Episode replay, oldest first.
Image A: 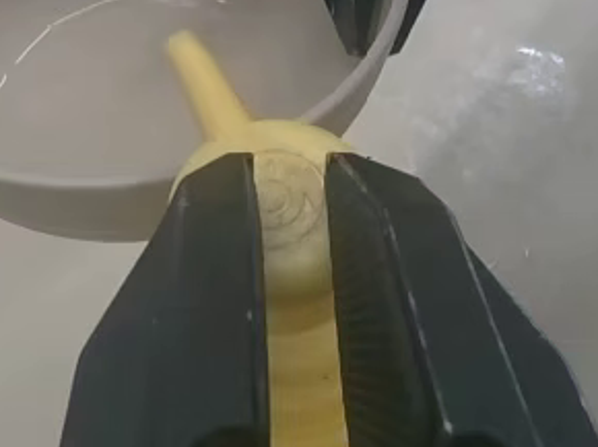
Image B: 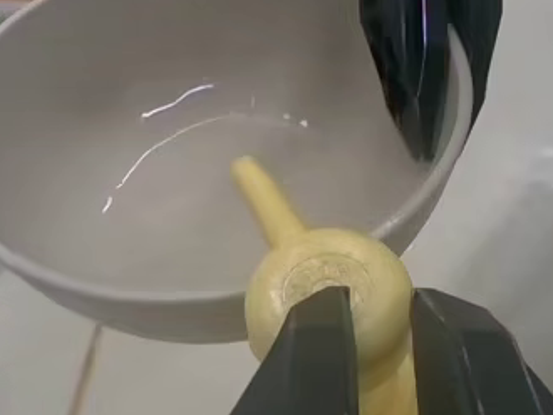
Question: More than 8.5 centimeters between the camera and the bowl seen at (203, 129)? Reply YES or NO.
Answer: YES.

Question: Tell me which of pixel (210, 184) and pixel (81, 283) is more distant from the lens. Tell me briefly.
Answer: That would be pixel (210, 184).

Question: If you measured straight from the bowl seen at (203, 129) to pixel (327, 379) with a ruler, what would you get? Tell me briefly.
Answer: It comes to 15 centimeters.

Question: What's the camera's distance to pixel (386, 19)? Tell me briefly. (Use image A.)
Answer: Pixel (386, 19) sits about 17 centimeters away.

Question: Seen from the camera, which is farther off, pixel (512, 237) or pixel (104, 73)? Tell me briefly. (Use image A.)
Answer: Looks like pixel (512, 237).

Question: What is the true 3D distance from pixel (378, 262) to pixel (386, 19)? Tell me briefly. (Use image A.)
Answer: Around 10 centimeters.

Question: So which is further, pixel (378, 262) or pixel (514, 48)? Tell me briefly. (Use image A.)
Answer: That's pixel (514, 48).

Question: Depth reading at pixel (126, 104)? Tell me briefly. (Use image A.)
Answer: I'd estimate 20 centimeters.

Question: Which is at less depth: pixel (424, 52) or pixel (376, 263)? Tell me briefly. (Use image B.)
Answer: That's pixel (376, 263).

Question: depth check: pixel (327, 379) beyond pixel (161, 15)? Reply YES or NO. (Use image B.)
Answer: NO.

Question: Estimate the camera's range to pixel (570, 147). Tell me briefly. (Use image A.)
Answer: Approximately 36 centimeters.

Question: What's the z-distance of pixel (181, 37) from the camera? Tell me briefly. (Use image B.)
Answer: Estimated at 21 centimeters.

